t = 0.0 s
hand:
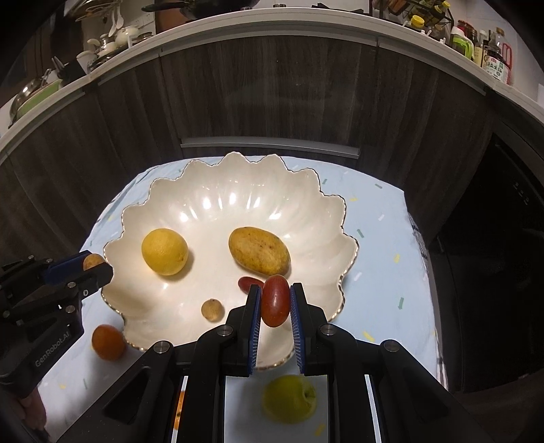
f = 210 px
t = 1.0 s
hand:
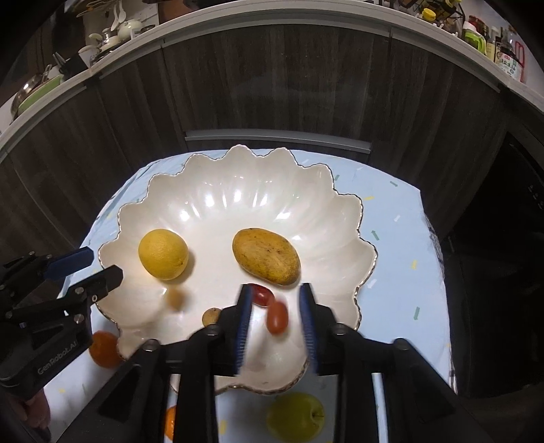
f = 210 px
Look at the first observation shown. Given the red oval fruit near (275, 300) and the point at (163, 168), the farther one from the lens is the point at (163, 168).
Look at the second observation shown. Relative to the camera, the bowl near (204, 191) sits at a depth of 272 millimeters.
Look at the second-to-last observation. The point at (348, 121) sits 477 millimeters from the camera.
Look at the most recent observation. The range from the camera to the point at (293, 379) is 110 millimeters.
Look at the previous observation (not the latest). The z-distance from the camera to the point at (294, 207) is 272 millimeters.
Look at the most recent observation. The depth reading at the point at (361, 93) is 391 millimeters.
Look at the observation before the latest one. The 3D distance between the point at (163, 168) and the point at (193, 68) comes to 317 millimeters.
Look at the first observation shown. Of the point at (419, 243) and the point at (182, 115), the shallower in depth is the point at (419, 243).
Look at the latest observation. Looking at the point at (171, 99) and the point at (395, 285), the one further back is the point at (171, 99).
